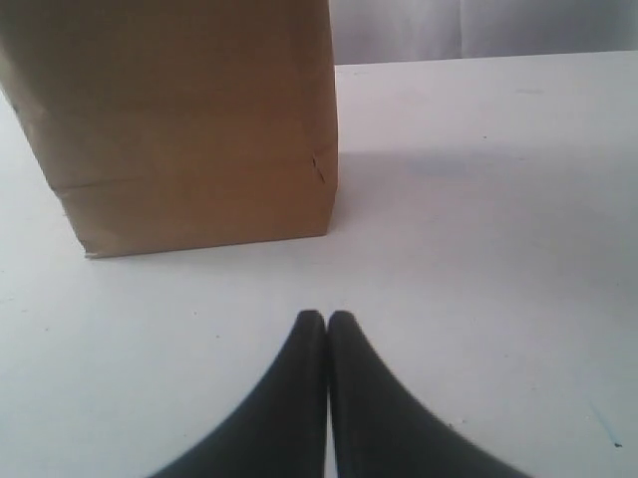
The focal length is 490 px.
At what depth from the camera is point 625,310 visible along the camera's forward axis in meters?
0.31

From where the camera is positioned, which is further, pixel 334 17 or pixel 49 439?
pixel 334 17

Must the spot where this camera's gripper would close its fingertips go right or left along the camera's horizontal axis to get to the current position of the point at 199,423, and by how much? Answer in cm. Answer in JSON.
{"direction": "left", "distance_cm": 6.7}

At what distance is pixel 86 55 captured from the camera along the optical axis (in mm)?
297

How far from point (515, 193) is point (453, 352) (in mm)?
178

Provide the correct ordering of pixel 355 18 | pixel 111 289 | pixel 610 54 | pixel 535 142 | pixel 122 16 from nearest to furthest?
pixel 122 16
pixel 111 289
pixel 535 142
pixel 610 54
pixel 355 18

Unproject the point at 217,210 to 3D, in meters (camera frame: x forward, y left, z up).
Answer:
(0.381, 0.077, 0.005)

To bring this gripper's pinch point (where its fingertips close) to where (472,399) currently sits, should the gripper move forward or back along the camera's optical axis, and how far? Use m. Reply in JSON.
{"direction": "forward", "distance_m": 0.154}

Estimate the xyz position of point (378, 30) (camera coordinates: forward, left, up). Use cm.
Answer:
(75.8, -9.3, 28.8)

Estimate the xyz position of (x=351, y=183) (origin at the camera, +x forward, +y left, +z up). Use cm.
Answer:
(46.3, -3.2, 3.2)

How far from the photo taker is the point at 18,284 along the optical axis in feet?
1.34

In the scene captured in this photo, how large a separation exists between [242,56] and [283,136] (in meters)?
0.06

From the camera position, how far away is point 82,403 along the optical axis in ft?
1.00

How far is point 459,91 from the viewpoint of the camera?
1.944 feet

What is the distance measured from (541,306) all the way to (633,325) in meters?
0.05

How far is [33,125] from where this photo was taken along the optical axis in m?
0.35

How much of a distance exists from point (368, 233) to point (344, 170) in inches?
4.02

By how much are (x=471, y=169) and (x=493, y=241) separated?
10.3 cm

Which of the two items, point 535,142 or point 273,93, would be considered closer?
point 273,93

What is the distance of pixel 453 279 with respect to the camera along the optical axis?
349 mm

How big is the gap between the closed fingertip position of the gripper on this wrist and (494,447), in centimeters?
18.0

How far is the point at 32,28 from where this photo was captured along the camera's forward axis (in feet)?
0.95

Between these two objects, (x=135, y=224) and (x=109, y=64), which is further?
(x=135, y=224)

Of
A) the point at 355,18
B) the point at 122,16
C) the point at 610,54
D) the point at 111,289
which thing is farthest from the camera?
the point at 355,18

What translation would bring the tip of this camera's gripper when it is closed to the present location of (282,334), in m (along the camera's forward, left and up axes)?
(0.208, 0.023, -0.046)

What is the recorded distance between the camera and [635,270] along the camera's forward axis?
0.33 meters

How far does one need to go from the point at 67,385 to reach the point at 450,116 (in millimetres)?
440
